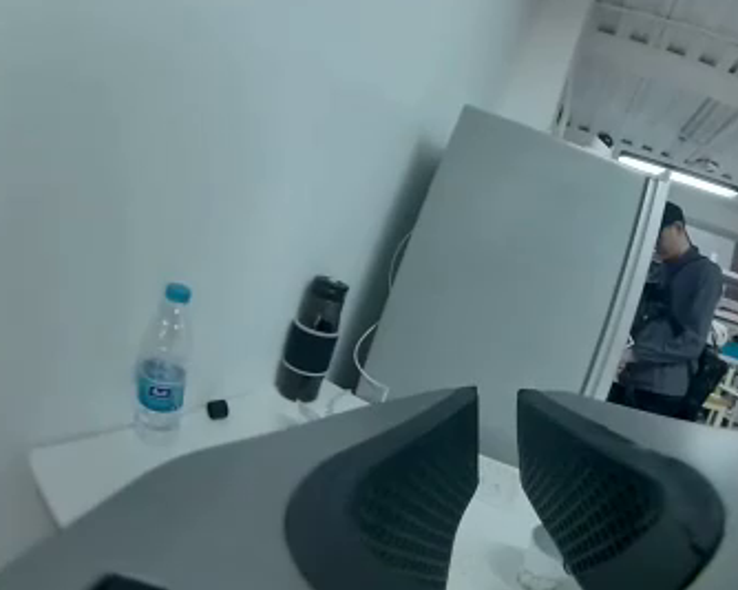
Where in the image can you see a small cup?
(535, 566)

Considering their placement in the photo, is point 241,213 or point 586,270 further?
point 586,270

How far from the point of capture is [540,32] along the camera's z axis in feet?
3.734

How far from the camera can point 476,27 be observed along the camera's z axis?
30.84 inches

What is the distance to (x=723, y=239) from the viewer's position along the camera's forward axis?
222.7cm

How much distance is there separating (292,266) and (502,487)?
0.566m

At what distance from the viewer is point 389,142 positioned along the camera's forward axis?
2.409 feet

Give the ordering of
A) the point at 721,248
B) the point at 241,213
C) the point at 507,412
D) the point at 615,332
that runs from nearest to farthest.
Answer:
the point at 241,213 → the point at 615,332 → the point at 507,412 → the point at 721,248

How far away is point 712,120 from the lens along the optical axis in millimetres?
1450

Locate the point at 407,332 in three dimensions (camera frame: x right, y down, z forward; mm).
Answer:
(85, 87, 787)

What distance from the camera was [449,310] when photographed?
29.54 inches

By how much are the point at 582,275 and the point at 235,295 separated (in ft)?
2.227

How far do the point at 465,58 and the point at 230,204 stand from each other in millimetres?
803

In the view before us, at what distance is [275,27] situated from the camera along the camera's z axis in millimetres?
392

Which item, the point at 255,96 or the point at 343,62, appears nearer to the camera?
the point at 255,96

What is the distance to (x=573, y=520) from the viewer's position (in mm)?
77

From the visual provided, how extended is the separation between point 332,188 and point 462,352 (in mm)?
446

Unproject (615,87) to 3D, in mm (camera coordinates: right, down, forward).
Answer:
(1886, -1665, 1840)
